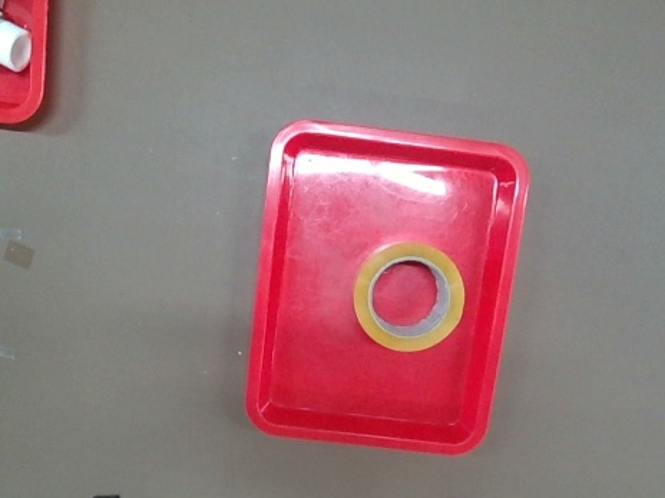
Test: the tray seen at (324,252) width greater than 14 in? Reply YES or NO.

NO

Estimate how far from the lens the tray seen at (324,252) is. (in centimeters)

Roughly 60.2 cm from the viewpoint.

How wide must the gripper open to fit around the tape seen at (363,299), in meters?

About 0.111 m.

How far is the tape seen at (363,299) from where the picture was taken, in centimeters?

It's 56.5 cm away.

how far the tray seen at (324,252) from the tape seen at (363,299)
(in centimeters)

About 7.5 cm apart.

